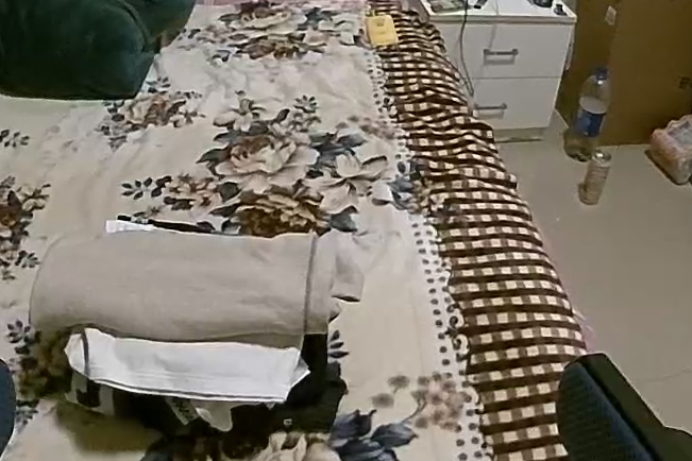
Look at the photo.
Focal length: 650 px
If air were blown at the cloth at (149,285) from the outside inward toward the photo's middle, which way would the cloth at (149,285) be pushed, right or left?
right

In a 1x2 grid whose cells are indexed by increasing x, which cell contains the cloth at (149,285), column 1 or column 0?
column 0

